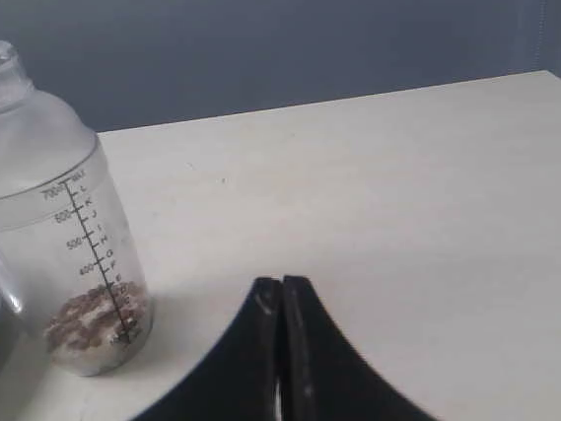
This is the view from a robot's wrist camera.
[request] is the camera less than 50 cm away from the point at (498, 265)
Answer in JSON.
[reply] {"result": true}
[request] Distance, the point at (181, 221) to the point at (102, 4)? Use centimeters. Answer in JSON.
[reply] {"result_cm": 51.2}
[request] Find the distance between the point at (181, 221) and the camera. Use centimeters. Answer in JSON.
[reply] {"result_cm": 44.7}
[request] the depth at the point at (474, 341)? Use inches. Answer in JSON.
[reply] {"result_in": 11.9}
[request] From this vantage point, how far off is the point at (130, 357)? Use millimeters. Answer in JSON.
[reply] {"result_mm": 328}
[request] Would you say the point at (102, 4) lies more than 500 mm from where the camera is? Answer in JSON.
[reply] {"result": true}
